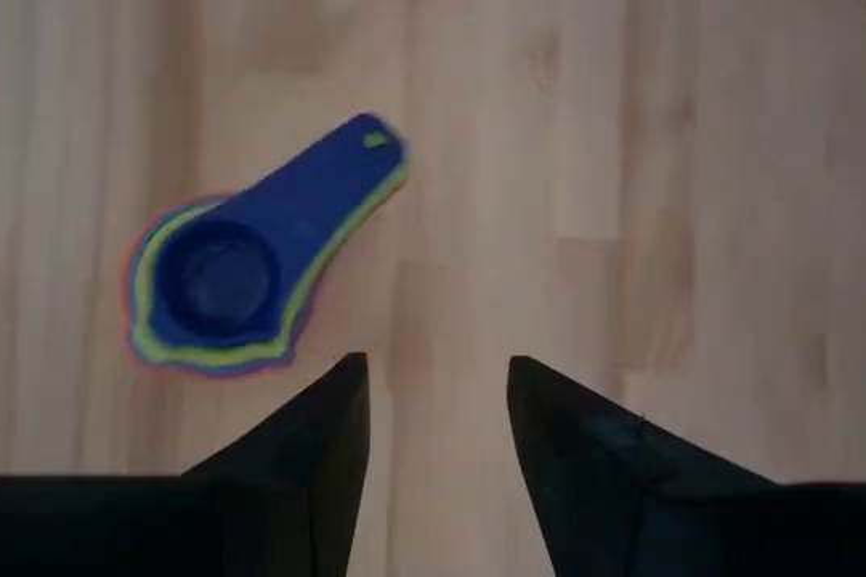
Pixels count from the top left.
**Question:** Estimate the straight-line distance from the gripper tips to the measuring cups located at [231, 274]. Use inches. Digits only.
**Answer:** 6

